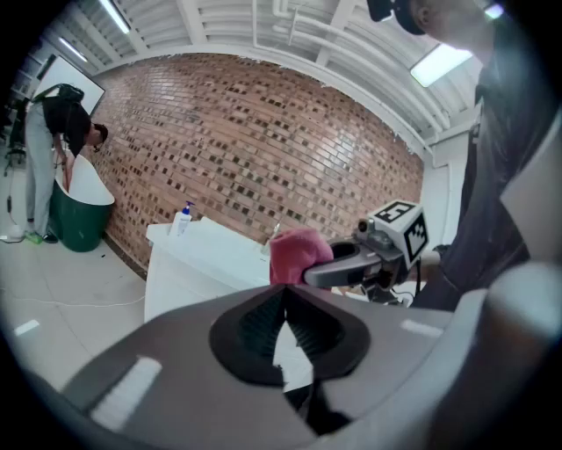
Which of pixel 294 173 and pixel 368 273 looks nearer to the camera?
pixel 368 273

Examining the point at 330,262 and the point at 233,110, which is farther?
the point at 233,110

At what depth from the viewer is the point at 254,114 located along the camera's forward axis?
0.890m

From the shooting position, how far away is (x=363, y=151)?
3.320 feet

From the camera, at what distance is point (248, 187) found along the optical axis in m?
0.922

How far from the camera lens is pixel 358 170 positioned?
1.015 meters

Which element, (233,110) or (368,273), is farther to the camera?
(233,110)

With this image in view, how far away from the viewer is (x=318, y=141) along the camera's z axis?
96.2cm

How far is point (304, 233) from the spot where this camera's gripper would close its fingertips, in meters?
0.076

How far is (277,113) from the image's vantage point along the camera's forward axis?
91.1 centimetres

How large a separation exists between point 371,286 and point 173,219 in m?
1.211

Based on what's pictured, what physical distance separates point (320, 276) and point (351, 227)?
1.024 m

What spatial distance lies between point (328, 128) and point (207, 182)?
3.549 ft

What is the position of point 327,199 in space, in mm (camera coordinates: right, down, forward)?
(350, -175, 993)

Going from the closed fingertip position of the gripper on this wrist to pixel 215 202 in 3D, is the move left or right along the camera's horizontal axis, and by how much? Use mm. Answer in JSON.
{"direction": "left", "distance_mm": 491}

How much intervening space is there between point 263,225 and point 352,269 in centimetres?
83.0

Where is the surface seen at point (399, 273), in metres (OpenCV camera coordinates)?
(0.168, 0.074, 0.145)

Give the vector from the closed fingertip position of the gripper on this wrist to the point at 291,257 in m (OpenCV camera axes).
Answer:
(0.005, -0.008, 0.056)

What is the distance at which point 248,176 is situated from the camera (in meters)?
0.916

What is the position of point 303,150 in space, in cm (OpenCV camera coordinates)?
(16.6, -55.8, 95.2)

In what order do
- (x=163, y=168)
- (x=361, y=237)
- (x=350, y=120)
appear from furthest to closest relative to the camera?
(x=350, y=120) → (x=163, y=168) → (x=361, y=237)

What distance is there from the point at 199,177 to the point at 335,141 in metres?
1.127

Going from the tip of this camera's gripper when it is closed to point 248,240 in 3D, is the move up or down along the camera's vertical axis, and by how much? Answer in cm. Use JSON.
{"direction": "down", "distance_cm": 7.6}

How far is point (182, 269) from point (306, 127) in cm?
123.6

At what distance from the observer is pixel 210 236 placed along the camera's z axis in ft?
2.430

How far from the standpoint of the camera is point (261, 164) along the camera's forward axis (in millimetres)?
923

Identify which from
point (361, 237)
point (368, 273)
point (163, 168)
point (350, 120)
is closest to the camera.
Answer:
point (368, 273)
